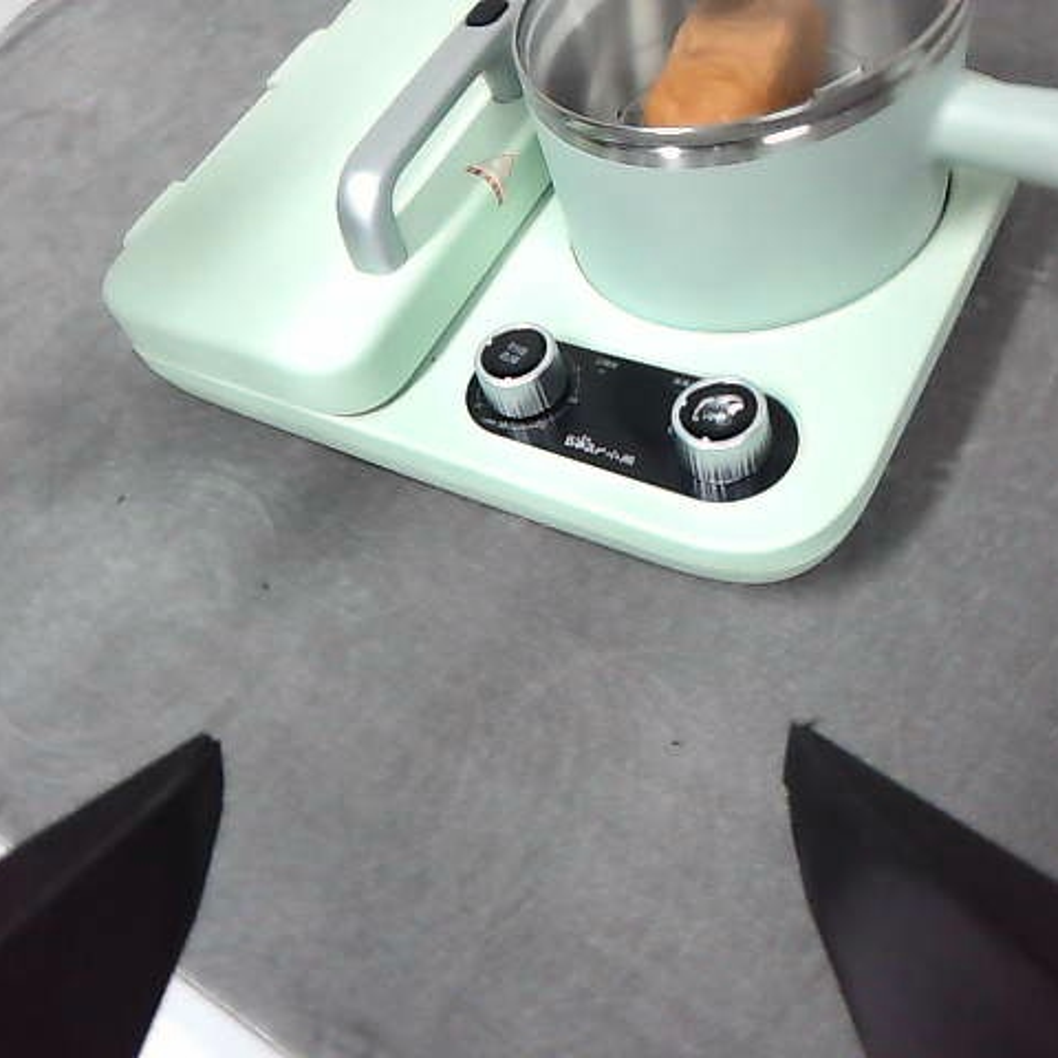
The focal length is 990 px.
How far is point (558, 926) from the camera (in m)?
0.337
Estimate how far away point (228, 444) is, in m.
0.503
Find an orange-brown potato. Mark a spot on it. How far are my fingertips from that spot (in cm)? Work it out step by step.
Where the fingertips would meet: pixel (510, 764), depth ≈ 12.3 cm
Orange-brown potato: pixel (732, 67), depth ≈ 34.4 cm
Forward = object depth - fingertip depth = 34.4 - 12.3 = 22.1 cm
Right of the fingertips ≈ 7.8 cm
Down from the fingertips ≈ -18.8 cm
Distance = √(forward² + right² + down²) = √(22.1² + 7.8² + (-18.8)²) = 30.0 cm
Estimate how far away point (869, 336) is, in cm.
36.7
